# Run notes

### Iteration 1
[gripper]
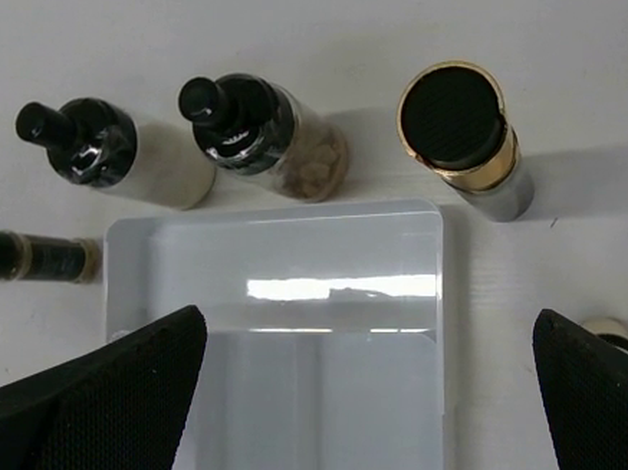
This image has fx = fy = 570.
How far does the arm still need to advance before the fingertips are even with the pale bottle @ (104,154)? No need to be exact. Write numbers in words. nineteen centimetres

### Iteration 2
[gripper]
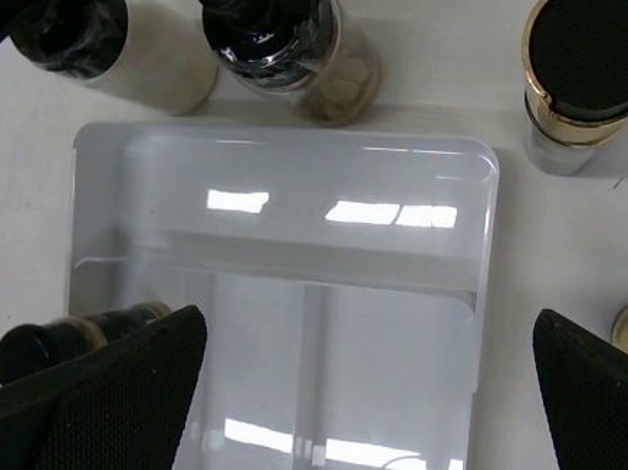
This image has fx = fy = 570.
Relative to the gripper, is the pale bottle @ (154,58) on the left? yes
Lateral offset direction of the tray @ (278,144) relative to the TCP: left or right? left

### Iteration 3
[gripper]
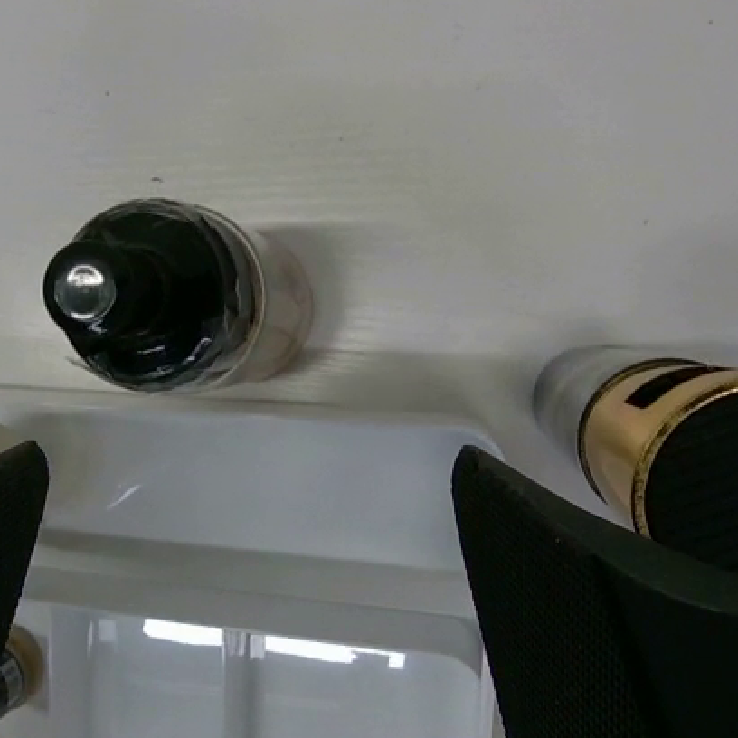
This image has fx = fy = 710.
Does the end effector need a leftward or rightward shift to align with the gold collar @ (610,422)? right
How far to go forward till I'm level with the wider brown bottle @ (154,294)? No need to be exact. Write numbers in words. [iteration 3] six centimetres
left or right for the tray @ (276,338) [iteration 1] left
